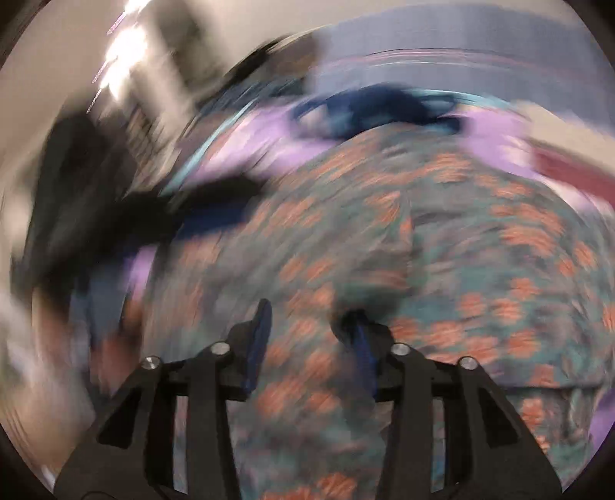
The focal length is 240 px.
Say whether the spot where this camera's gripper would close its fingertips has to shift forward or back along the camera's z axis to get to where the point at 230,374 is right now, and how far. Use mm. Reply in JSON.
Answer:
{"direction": "back", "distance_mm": 59}

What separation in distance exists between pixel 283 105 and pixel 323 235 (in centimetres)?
63.8

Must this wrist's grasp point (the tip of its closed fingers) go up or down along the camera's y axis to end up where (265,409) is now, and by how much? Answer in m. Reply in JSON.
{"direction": "down", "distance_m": 0.062}

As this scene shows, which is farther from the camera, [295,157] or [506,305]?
[295,157]

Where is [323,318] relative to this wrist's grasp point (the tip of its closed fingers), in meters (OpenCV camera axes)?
(0.009, 0.015, 0.029)

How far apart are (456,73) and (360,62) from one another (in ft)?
1.259

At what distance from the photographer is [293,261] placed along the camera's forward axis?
20.5 centimetres

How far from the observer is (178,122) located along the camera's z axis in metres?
2.600

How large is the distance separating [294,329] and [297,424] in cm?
6.7

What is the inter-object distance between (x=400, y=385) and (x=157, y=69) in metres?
3.695

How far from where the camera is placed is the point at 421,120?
0.271 m

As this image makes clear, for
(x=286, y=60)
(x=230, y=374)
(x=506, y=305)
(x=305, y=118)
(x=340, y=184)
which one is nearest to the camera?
(x=230, y=374)

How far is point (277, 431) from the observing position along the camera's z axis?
0.103 meters

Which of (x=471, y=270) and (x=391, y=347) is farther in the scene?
(x=471, y=270)

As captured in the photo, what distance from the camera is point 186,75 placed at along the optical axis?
9.103 feet

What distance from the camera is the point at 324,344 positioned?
0.142m

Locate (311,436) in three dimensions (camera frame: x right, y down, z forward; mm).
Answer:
(2, 103, 96)

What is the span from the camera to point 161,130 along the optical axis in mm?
2680

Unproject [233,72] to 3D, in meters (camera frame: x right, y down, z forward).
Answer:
(-0.499, -1.156, 1.231)

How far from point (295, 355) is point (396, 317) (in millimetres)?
70

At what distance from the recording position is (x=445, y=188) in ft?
0.655

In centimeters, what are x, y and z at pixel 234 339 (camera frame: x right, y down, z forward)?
(-3.1, 4.0, 9.0)

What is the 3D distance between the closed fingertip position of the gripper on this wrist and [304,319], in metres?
0.036

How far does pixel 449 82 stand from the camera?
54.8 cm

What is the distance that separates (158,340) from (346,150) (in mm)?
317

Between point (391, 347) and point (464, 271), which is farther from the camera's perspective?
point (464, 271)

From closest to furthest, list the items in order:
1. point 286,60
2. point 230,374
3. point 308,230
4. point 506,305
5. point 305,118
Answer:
1. point 230,374
2. point 506,305
3. point 308,230
4. point 305,118
5. point 286,60
